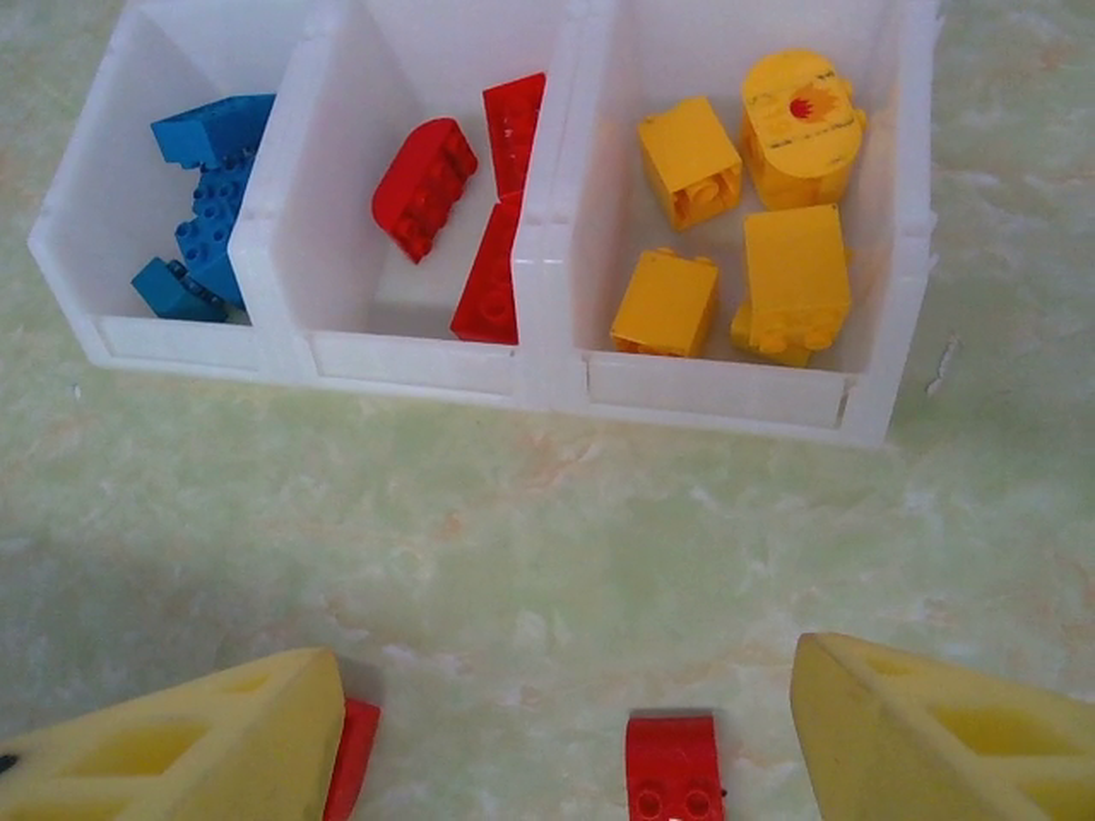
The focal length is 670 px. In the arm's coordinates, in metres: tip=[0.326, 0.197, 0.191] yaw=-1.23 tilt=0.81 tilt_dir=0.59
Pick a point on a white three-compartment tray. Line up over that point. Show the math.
White three-compartment tray: at (548, 368)
Going straight down, the gripper lands at: (681, 655)
Gap right in the picture ≈ -0.037 m
Gap up in the picture ≈ 0.103 m
Picture right, in the arm's axes = (cos(yaw), sin(yaw)) = (cos(-1.23), sin(-1.23)) = (0.334, -0.942)
Picture up, in the arm's axes = (-sin(yaw), cos(yaw)) = (0.942, 0.334)
Move = gap right × picture right + gap up × picture up = -0.037 × (0.334, -0.942) + 0.103 × (0.942, 0.334) = (0.085, 0.069) m
New position = tip + move = (0.326, 0.197) + (0.085, 0.069) = (0.411, 0.266) m
Length of the move = √(0.085² + 0.069²) = 0.109 m
Already lined up (within 0.02 m)? 0.109 ≥ 0.02, so no
